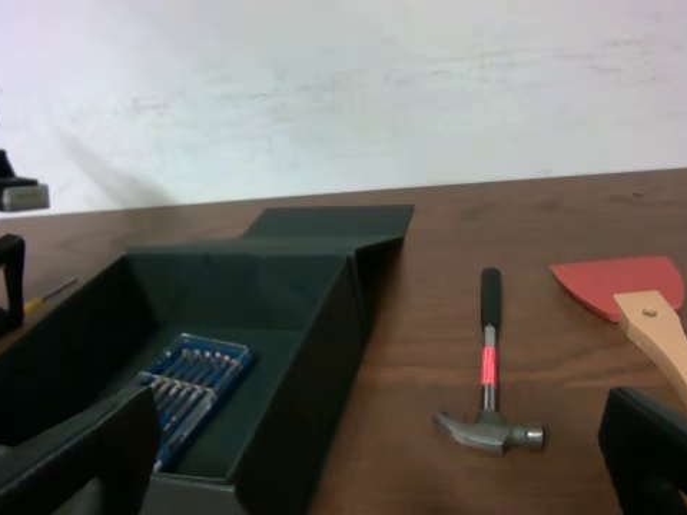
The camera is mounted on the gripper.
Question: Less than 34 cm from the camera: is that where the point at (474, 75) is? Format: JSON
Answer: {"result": false}

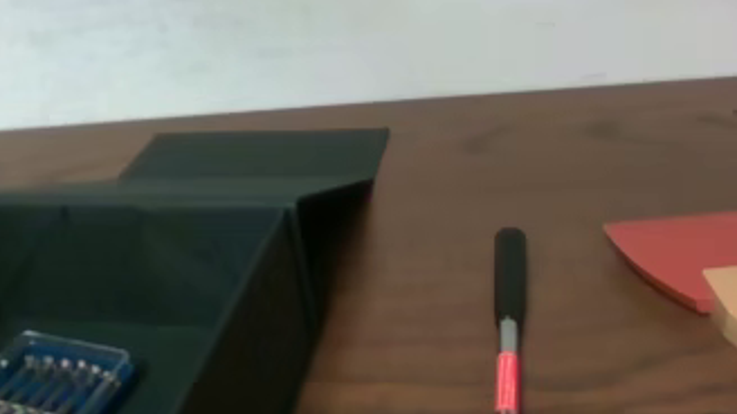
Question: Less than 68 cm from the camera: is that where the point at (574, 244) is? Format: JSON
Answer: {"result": true}

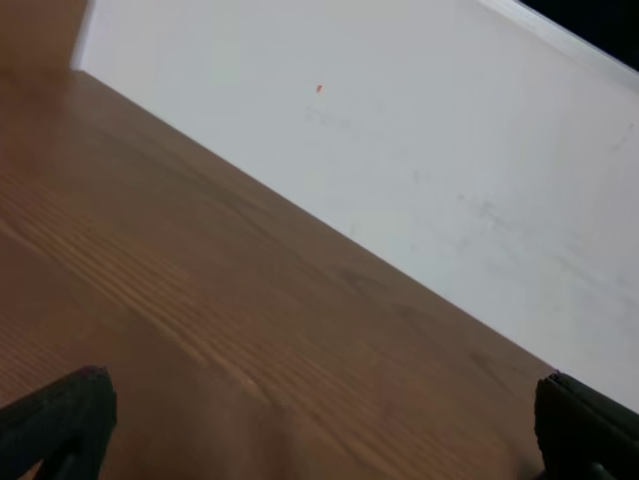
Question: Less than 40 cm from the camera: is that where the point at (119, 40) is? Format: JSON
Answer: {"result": false}

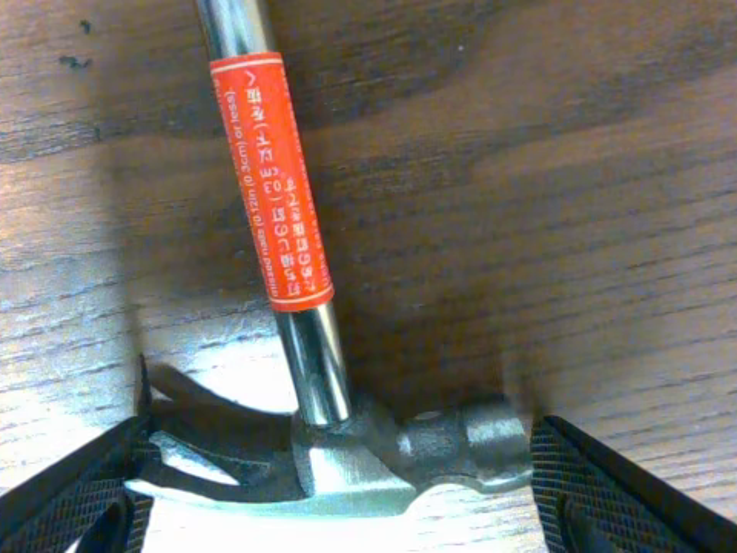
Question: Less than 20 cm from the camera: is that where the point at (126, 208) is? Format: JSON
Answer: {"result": true}

